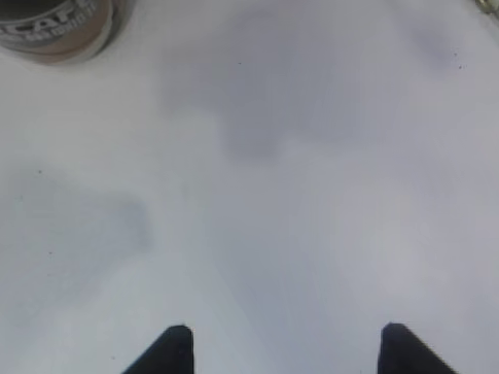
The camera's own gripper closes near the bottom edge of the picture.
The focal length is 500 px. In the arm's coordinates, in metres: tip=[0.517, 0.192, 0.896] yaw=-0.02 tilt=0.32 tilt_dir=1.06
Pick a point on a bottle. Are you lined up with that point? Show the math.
Bottle: at (49, 30)
Where the gripper would land: (243, 272)
Error right in the image ≈ -0.071 m
Error up in the image ≈ 0.094 m
Image right, in the arm's axes = (cos(yaw), sin(yaw)) = (cos(-0.02), sin(-0.02)) = (1.000, -0.020)
Image up, in the arm's axes = (-sin(yaw), cos(yaw)) = (0.020, 1.000)
Move = error right · image right + error up · image up = -0.071 · (1.000, -0.020) + 0.094 · (0.020, 1.000) = (-0.069, 0.095) m
Goal = tip + move = (0.517, 0.192) + (-0.069, 0.095) = (0.448, 0.287) m
Length of the move = √((-0.069)² + 0.095²) = 0.117 m
Lined up (within 0.02 m)? 0.117 ≥ 0.02, so no
